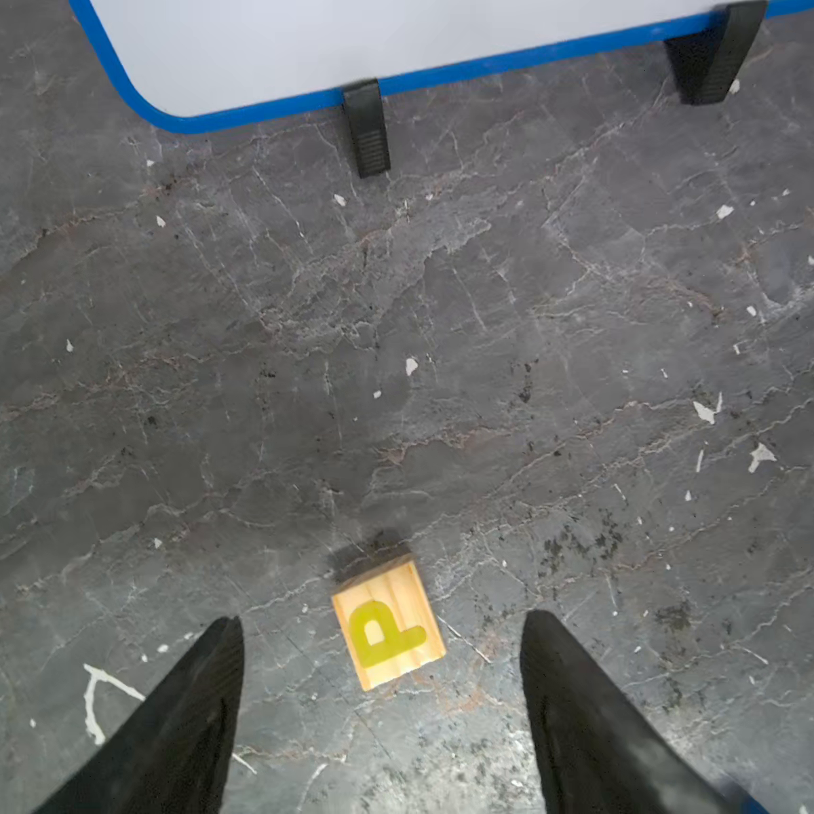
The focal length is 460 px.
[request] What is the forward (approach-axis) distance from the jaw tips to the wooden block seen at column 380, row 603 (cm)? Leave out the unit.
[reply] 4.1
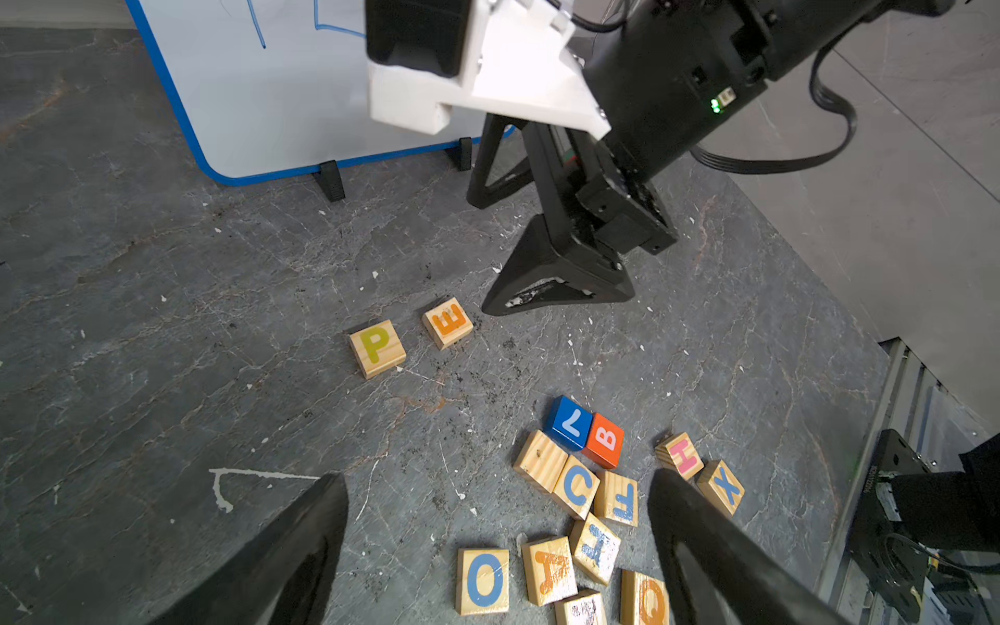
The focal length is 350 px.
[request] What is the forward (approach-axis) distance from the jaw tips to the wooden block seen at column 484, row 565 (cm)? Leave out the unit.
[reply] 5.9
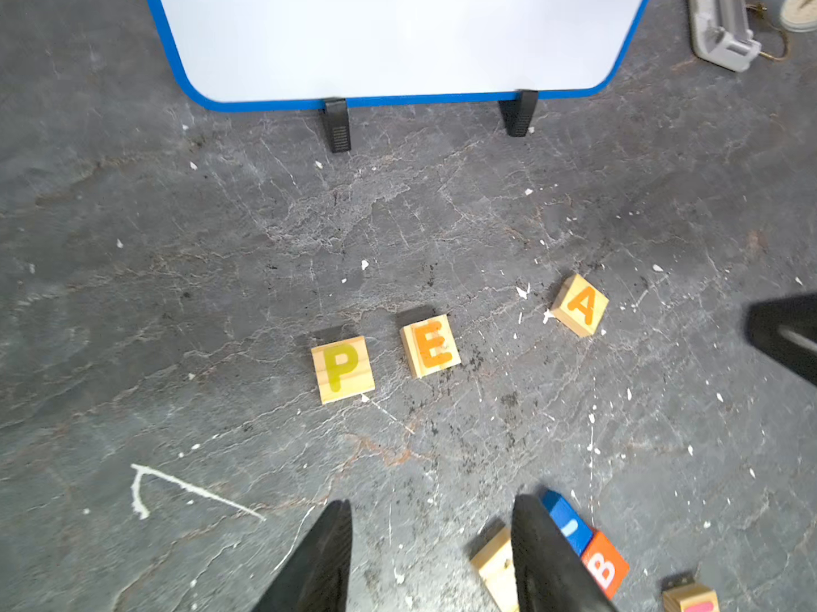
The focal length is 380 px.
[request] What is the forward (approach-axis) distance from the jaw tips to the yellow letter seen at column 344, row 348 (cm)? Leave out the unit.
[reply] 11.9
